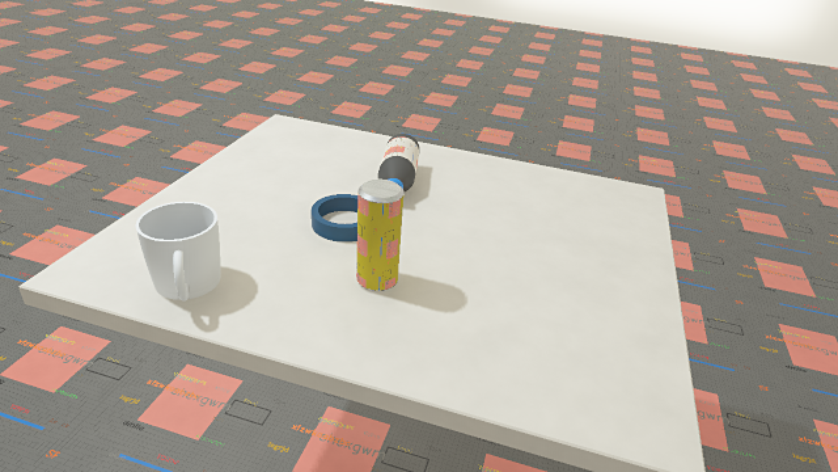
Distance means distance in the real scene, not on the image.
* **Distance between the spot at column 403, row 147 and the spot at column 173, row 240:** 42.8 cm
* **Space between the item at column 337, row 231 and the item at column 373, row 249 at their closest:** 6.8 cm
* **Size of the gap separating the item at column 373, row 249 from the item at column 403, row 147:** 16.2 cm
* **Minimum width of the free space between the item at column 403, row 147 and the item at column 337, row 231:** 3.1 cm
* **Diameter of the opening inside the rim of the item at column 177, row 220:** 8.1 cm
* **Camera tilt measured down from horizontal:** 33 degrees
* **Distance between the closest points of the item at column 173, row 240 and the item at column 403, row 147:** 27.0 cm
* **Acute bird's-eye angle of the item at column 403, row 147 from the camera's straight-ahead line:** 2 degrees
